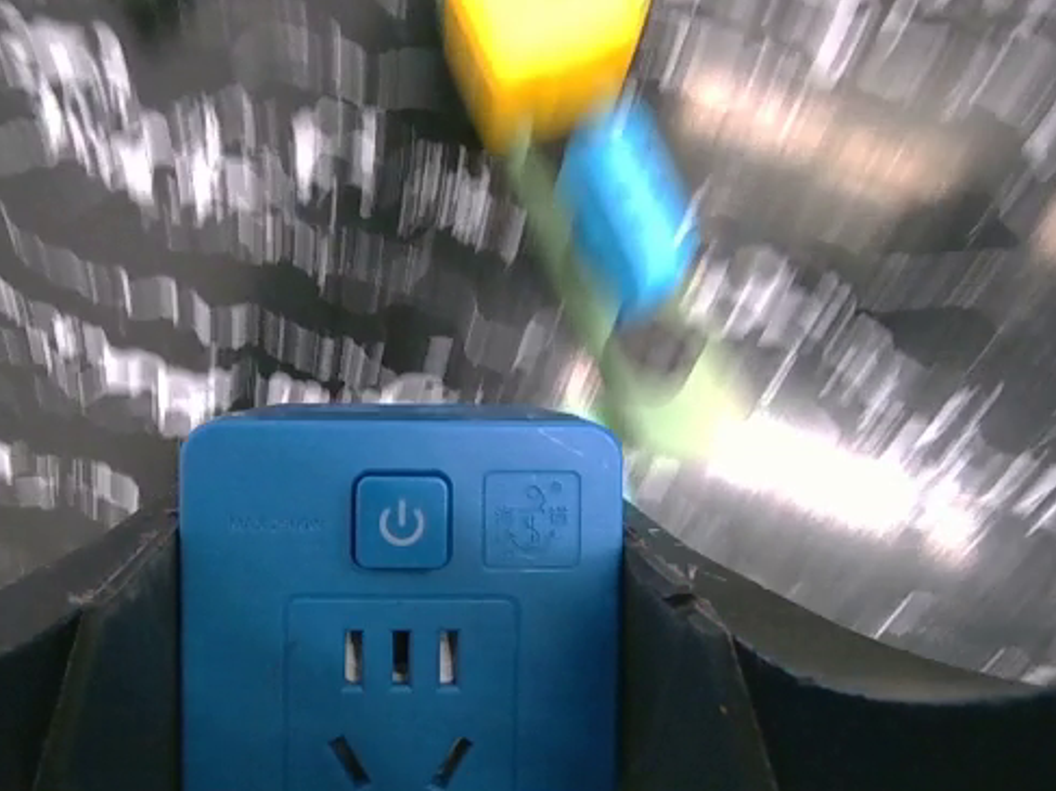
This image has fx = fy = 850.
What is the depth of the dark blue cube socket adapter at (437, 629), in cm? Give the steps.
Physical span ≈ 5.7 cm
Opposite edges: (183, 629), (616, 629)
Span in pixels = 616 − 183 = 433 px
Depth = focal length × physical span ÷ span in pixels = 850 × 5.7 ÷ 433 = 11.2 cm
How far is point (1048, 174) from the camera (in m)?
0.37
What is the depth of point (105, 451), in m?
0.39
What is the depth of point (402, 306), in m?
0.38
